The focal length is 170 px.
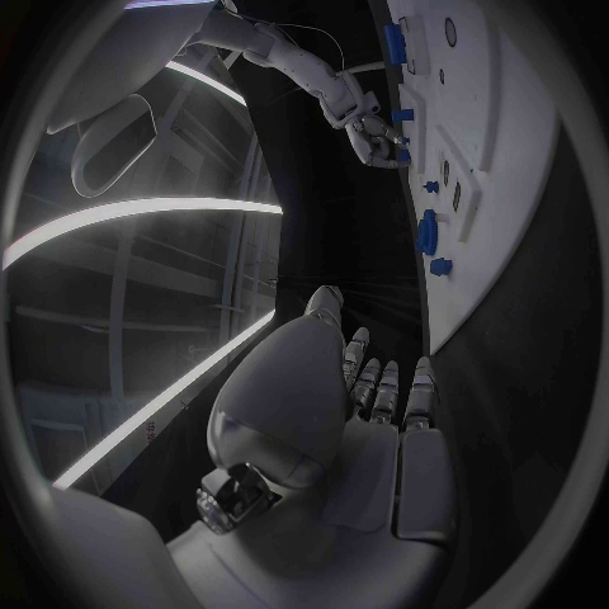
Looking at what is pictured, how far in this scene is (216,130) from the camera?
1936mm

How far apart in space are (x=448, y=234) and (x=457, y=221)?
0.113 feet

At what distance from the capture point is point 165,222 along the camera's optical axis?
1.58 m

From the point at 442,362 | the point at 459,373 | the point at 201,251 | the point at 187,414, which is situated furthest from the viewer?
the point at 201,251

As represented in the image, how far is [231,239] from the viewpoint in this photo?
2346 mm

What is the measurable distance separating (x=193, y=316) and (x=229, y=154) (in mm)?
2096

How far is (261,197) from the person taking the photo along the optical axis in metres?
3.02

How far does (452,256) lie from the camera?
5.52 inches

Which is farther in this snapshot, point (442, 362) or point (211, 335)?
point (211, 335)

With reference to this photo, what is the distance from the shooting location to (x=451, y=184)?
115 mm

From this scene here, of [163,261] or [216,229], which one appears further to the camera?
[216,229]

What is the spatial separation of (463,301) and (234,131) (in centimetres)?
346.1

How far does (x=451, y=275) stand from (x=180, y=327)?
92.19 inches

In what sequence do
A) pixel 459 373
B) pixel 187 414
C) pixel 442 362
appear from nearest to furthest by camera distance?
pixel 459 373 < pixel 442 362 < pixel 187 414

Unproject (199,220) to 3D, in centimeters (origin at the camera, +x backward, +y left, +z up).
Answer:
(-199.7, 146.2, 92.6)

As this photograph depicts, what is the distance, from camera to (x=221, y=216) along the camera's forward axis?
2.31m

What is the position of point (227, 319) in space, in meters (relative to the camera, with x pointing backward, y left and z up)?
(-2.177, 1.062, -0.147)

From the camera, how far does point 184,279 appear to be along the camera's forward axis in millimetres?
1785

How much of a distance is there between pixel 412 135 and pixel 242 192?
116.07 inches

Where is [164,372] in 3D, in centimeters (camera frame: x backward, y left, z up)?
(-159.8, 170.2, -63.8)

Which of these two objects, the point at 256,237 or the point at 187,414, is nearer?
the point at 187,414

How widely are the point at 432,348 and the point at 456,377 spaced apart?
0.08m

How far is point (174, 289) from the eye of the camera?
167.9 centimetres
